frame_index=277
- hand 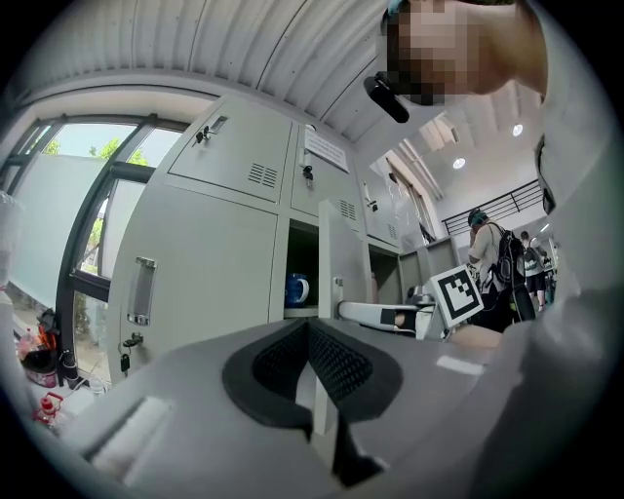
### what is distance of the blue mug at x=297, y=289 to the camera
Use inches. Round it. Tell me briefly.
Roughly 15 inches from the viewpoint.

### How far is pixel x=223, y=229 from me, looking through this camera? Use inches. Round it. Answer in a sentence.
The camera is 10 inches from pixel x=223, y=229.

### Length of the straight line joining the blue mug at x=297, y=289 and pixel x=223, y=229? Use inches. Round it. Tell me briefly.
roughly 9 inches

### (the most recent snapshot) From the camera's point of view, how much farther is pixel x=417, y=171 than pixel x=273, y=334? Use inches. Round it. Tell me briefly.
Roughly 163 inches.

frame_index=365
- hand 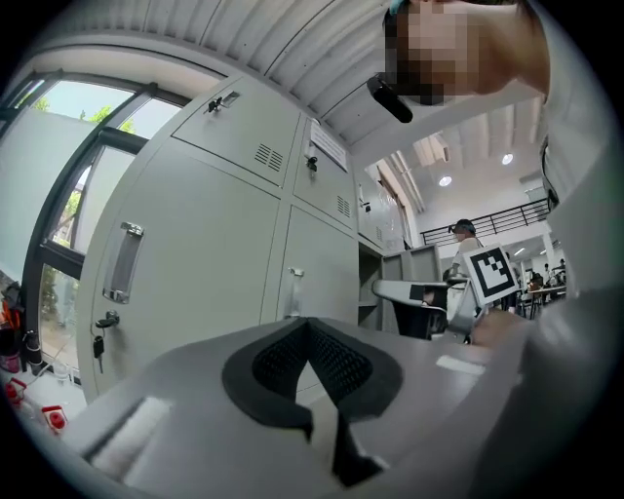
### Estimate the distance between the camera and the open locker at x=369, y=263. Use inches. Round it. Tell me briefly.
29 inches or so.

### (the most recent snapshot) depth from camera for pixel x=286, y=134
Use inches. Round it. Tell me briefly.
15 inches.

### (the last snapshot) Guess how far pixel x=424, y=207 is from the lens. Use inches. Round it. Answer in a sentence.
I'd estimate 222 inches.

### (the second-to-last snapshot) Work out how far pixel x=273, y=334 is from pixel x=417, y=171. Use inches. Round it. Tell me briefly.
Approximately 250 inches.

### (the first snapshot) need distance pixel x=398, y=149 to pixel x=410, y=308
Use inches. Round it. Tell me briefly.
Roughly 204 inches.

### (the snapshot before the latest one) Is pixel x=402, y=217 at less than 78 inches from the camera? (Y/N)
Y.

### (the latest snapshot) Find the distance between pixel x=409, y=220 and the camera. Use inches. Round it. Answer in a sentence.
I'd estimate 221 inches.

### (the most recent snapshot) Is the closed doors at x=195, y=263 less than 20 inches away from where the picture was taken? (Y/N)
Y.

